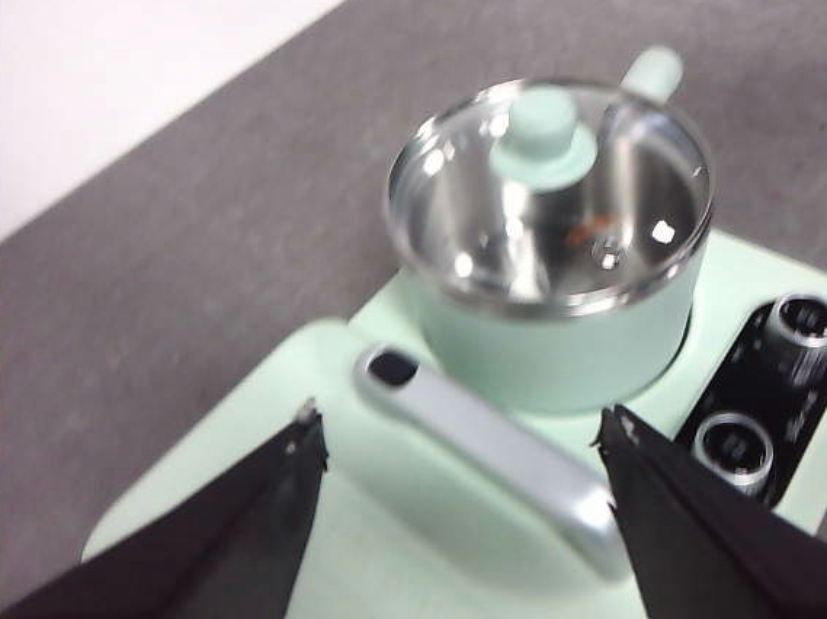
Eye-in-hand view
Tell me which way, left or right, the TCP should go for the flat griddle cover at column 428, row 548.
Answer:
Left.
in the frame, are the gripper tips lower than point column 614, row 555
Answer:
No.
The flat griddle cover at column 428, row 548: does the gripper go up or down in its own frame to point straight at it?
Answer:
Down.
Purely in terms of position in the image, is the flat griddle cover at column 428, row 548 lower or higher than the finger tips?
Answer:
Lower.
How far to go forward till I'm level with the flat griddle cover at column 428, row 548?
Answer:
10.0 centimetres.
